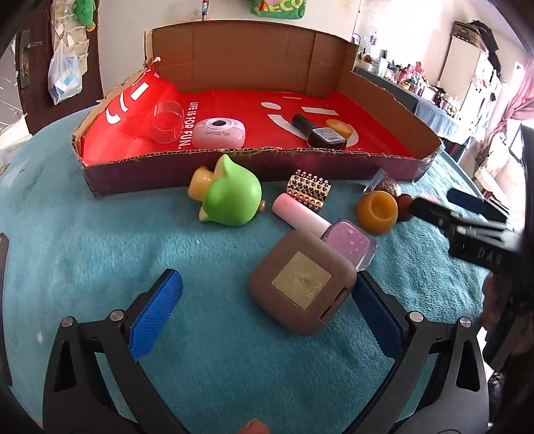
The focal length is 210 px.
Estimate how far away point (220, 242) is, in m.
0.131
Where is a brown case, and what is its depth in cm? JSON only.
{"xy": [304, 279], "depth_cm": 9.2}
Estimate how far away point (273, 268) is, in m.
0.099
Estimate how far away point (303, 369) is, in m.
0.084
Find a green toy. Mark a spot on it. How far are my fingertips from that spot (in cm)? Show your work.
Where the fingertips would meet: pixel (264, 266), depth ≈ 13.1 cm
Green toy: pixel (229, 192), depth ≈ 12.0 cm
Ahead = object depth - fingertip depth = 12.0 - 13.1 = -1.1 cm
Right of the fingertips ≈ -2.1 cm
Down from the fingertips ≈ -4.7 cm
Distance = √(ahead² + right² + down²) = √((-1.1)² + (-2.1)² + (-4.7)²) = 5.3 cm
